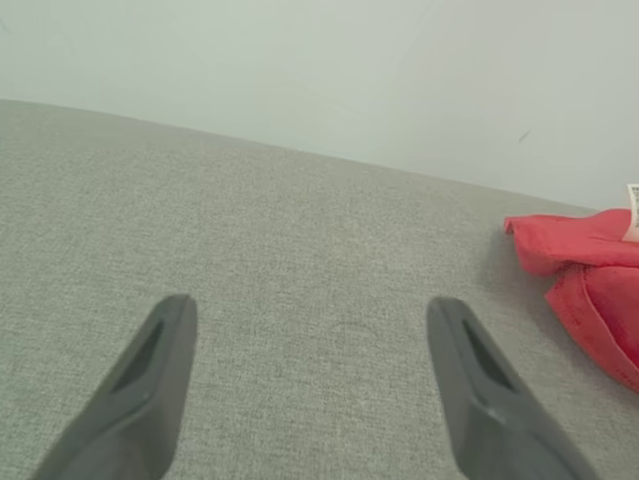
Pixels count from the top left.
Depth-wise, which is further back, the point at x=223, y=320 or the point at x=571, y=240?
The point at x=571, y=240.
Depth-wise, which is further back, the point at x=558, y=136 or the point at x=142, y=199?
The point at x=558, y=136.
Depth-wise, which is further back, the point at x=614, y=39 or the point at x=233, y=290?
The point at x=614, y=39.
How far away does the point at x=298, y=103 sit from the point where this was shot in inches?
Maybe 25.3 in.
